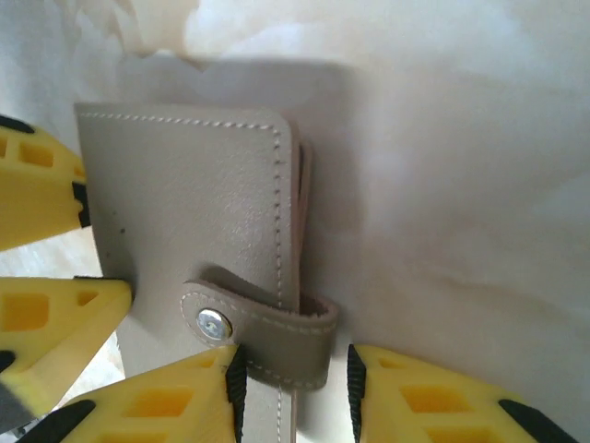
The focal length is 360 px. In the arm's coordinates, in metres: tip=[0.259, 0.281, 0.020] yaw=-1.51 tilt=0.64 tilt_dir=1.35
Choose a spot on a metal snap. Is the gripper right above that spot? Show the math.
Metal snap: pixel (213, 323)
Going straight down, the gripper lands at: (297, 362)
Gap right in the image ≈ -0.018 m
Gap up in the image ≈ 0.010 m
Image right, in the arm's axes = (cos(yaw), sin(yaw)) = (cos(-1.51), sin(-1.51)) = (0.061, -0.998)
Image up, in the arm's axes = (-sin(yaw), cos(yaw)) = (0.998, 0.061)
Move = gap right * image right + gap up * image up = -0.018 * (0.061, -0.998) + 0.010 * (0.998, 0.061) = (0.009, 0.019) m
Goal = tip + move = (0.259, 0.281) + (0.009, 0.019) = (0.268, 0.300) m
Length of the move = sqrt(0.009^2 + 0.019^2) = 0.021 m
Lined up (within 0.02 m)? 0.021 >= 0.02, so no
